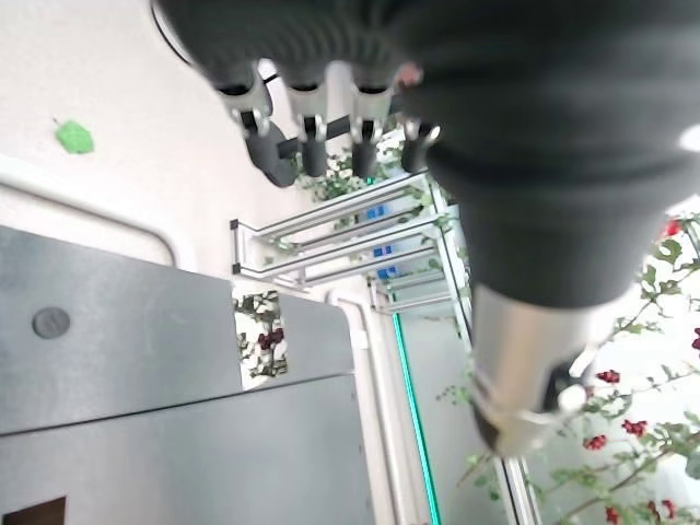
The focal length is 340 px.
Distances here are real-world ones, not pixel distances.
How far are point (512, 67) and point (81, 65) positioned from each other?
3.938 feet

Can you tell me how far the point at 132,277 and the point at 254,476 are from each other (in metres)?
0.250

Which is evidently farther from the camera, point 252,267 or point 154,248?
point 252,267

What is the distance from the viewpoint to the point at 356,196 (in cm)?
125.1

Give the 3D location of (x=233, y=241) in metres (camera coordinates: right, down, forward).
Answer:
(-0.433, -0.138, 1.203)

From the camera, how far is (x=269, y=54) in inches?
3.15

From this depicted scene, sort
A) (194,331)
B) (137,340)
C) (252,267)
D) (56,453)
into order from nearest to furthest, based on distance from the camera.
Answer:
(56,453) < (137,340) < (194,331) < (252,267)

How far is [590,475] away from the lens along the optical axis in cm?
142.5

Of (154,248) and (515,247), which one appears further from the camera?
(154,248)

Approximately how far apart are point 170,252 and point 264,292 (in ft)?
1.920

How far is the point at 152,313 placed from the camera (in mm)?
319

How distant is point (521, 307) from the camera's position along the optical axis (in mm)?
69

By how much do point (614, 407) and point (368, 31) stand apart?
1.836 metres

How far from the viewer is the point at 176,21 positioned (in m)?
0.071

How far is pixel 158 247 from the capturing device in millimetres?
911

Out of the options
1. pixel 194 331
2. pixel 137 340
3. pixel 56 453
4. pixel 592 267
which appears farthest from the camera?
pixel 194 331

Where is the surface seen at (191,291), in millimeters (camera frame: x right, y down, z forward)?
(-177, 12, 369)

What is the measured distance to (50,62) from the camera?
2.584 feet

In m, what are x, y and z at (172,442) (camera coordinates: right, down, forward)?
(-0.164, 0.144, 0.306)

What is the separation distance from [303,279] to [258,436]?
45.36 inches

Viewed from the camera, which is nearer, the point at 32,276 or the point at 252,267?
the point at 32,276

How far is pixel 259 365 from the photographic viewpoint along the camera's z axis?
0.441 metres

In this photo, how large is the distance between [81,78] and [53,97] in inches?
4.84
